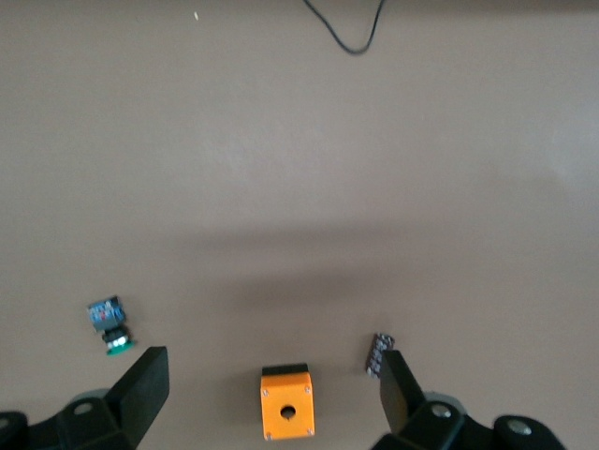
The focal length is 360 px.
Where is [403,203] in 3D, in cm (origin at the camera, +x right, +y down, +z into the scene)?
(15.5, -3.4, 54.9)

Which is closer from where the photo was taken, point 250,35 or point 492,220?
point 250,35

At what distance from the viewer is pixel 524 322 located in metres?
0.589

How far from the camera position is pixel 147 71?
498mm

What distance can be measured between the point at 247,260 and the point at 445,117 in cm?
36.4

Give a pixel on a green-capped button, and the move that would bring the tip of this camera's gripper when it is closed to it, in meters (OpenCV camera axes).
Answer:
(109, 327), offset (-0.259, 0.082, 0.341)

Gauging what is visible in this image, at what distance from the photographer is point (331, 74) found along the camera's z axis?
519 millimetres

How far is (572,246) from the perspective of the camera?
1.905 ft

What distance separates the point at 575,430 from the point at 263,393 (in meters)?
0.550

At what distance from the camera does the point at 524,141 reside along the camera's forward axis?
0.554m

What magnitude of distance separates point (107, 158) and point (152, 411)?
0.463 metres

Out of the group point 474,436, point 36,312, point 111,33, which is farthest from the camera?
point 36,312

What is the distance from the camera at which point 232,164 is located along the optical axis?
52.2 centimetres

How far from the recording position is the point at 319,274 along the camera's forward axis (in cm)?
55.1

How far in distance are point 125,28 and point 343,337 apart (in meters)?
0.544

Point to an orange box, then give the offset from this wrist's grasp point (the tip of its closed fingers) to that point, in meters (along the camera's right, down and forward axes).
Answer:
(287, 406), offset (-0.009, 0.196, 0.348)

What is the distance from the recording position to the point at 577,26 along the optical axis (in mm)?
541

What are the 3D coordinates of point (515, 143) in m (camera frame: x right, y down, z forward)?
(0.329, -0.127, 0.553)

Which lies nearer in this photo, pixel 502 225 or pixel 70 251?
pixel 70 251
